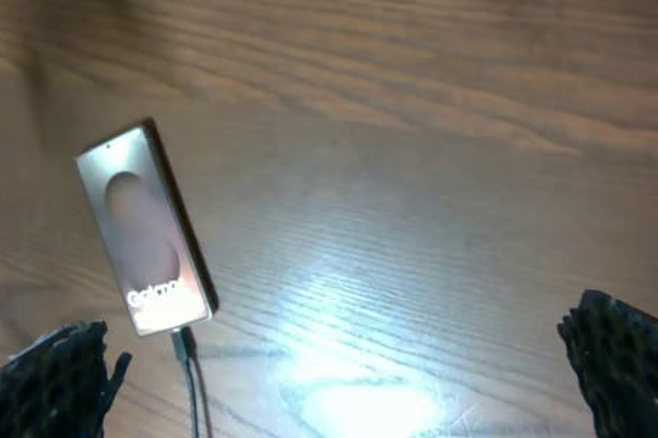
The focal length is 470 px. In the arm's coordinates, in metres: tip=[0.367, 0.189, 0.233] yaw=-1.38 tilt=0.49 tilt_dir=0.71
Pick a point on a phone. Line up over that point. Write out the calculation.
Phone: at (124, 166)
Going straight down, the gripper lands at: (411, 224)
Error right in the picture ≈ -0.225 m
Error up in the picture ≈ 0.041 m
Picture right, in the arm's axes = (cos(yaw), sin(yaw)) = (cos(-1.38), sin(-1.38)) = (0.190, -0.982)
Picture up, in the arm's axes = (-sin(yaw), cos(yaw)) = (0.982, 0.190)
Move = error right × picture right + error up × picture up = -0.225 × (0.190, -0.982) + 0.041 × (0.982, 0.190) = (-0.002, 0.229) m
Goal = tip + move = (0.367, 0.189) + (-0.002, 0.229) = (0.365, 0.418) m
Distance to move = √((-0.002)² + 0.229²) = 0.229 m
Already lined up (within 0.02 m)? 0.229 ≥ 0.02, so no
